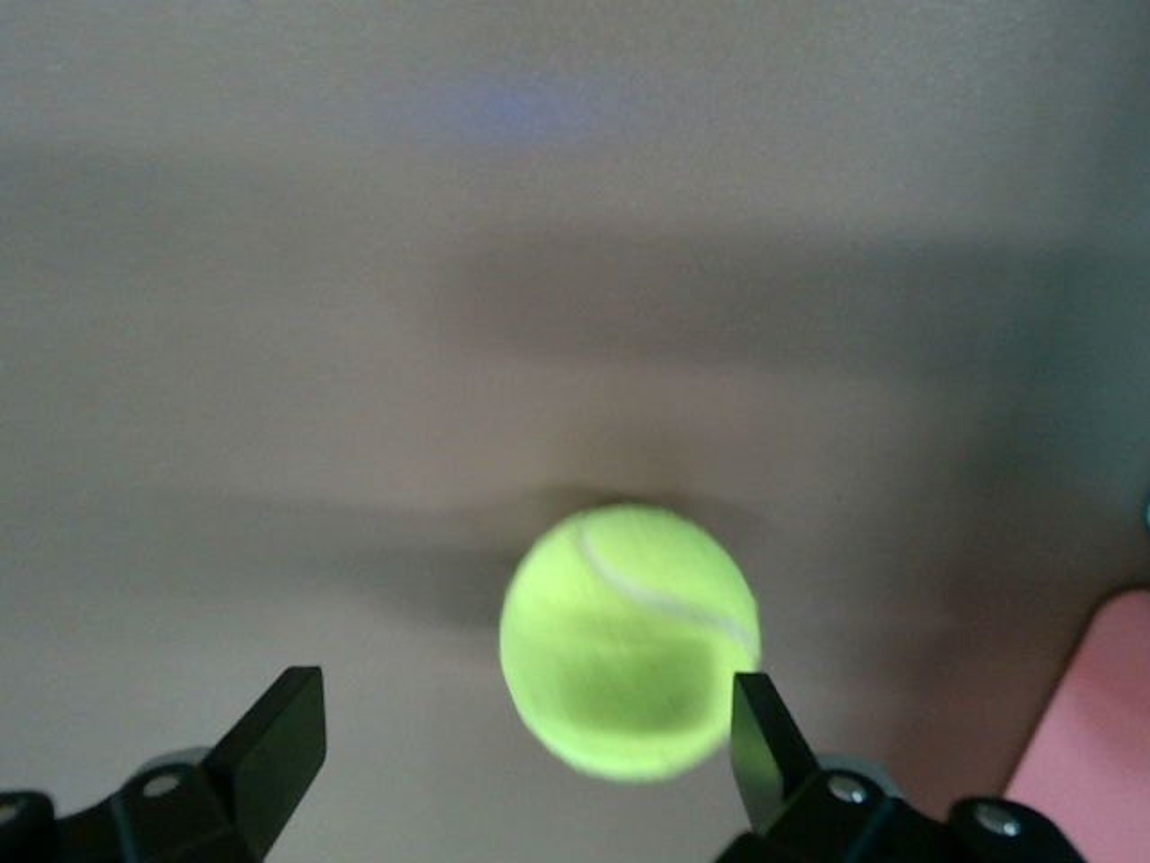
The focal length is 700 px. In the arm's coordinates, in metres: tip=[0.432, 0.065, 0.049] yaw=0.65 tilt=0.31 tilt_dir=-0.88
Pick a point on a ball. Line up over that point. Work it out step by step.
Ball: at (629, 642)
Spot straight below the gripper: (534, 666)
Error right in the image ≈ 0.022 m
Error up in the image ≈ 0.008 m
Image right, in the arm's axes = (cos(yaw), sin(yaw)) = (cos(0.65), sin(0.65)) = (0.796, 0.605)
Image up, in the arm's axes = (-sin(yaw), cos(yaw)) = (-0.605, 0.796)
Move = error right · image right + error up · image up = 0.022 · (0.796, 0.605) + 0.008 · (-0.605, 0.796) = (0.013, 0.020) m
New position = tip + move = (0.432, 0.065) + (0.013, 0.020) = (0.445, 0.085) m
Distance to move = √(0.013² + 0.020²) = 0.024 m
Lined up already (within 0.02 m)? 0.024 ≥ 0.02, so no
